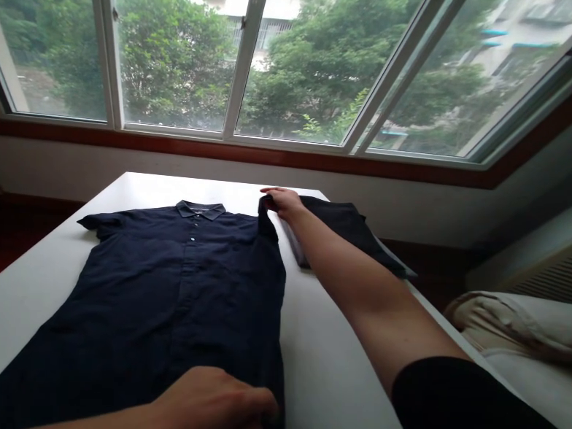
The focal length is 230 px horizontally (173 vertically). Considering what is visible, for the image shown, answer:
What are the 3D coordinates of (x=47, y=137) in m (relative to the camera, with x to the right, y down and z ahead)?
(-1.607, -0.714, 1.089)

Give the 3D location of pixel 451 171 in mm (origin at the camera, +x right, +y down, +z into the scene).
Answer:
(951, -365, 1835)

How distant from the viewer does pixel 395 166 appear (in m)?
1.771

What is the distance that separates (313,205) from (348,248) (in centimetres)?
45.0

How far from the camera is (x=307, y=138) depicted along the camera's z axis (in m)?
7.300

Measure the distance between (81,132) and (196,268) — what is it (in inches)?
58.80

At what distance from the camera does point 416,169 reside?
179.0 cm

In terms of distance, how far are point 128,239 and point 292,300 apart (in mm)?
423

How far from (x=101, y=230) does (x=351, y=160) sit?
156.3 centimetres

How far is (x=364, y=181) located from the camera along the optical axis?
1866mm

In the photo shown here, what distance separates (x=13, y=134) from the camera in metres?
0.986

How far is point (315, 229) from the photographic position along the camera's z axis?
0.446 meters

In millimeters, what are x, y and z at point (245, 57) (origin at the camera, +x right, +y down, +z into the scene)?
(-172, -996, 1024)

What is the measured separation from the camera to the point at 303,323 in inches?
19.17

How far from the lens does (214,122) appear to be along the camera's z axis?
6973 mm

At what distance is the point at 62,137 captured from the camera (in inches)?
43.52
